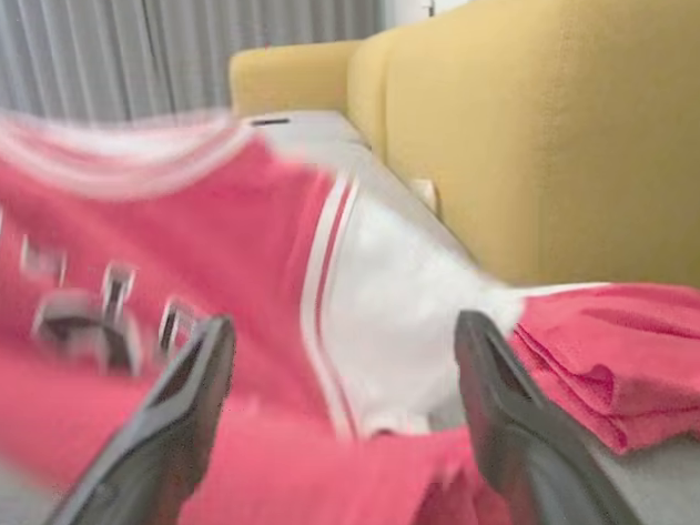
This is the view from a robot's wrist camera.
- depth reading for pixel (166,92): 12.1 feet
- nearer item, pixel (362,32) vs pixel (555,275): pixel (555,275)
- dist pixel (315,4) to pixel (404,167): 8.7 feet
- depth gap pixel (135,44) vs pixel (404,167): 7.1 feet
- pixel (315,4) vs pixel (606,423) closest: pixel (606,423)
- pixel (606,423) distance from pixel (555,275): 1.3 feet
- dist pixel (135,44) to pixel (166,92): 1.1 feet
